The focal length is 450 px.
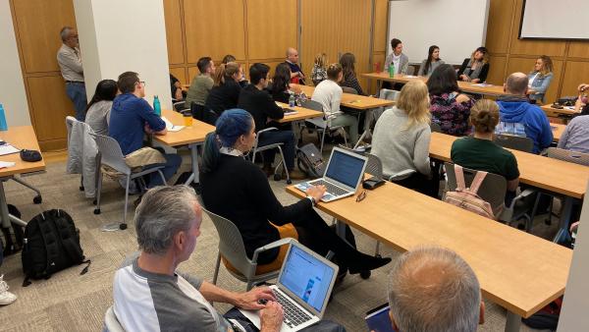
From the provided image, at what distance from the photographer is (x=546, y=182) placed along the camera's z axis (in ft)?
9.71

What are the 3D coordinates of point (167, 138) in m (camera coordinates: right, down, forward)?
(-1.19, -0.25, 4.15)

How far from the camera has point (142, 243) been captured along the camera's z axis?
1.44 metres

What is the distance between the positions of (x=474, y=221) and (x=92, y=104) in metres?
3.72

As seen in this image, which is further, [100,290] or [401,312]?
[100,290]

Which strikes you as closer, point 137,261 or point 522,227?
point 137,261

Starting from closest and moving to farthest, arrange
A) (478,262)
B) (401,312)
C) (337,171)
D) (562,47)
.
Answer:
1. (401,312)
2. (478,262)
3. (337,171)
4. (562,47)

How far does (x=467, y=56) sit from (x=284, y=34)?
11.9 ft

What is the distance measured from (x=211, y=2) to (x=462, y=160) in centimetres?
581

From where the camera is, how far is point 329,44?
9.25 m

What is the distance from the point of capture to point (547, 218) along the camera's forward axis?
408 cm

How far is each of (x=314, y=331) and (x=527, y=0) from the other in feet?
27.3

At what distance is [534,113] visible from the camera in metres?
3.81

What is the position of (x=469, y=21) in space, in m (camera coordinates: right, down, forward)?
(3.37, -2.79, 8.57)

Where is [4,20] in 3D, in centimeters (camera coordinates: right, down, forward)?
(-375, -189, 576)

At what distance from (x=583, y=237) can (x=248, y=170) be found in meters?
1.51

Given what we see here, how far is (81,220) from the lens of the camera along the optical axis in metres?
4.14

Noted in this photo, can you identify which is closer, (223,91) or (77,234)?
(77,234)

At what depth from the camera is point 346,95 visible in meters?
6.46

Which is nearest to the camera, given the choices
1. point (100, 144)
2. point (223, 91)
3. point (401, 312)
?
point (401, 312)

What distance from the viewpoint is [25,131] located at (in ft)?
14.1

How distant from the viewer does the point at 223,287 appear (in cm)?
309

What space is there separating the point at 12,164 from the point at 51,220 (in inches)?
19.5
